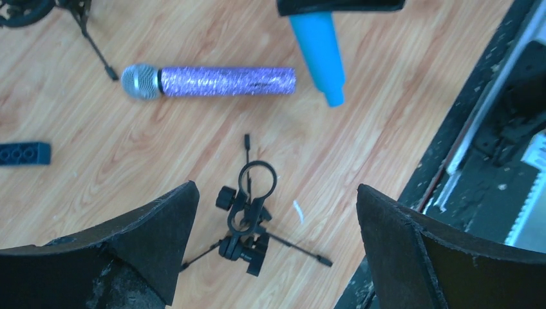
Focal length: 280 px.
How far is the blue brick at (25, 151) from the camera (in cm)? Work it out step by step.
Physical span: about 3.1 cm
Edge pixels: (25, 142), (25, 165)
Apparent span = 165 - 142 = 23 px
Depth = focal length * physical span / apparent span = 280 * 3.1 / 23 = 37.7 cm
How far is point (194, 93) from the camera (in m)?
0.389
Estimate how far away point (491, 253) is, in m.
0.064
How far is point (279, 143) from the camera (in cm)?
40.8
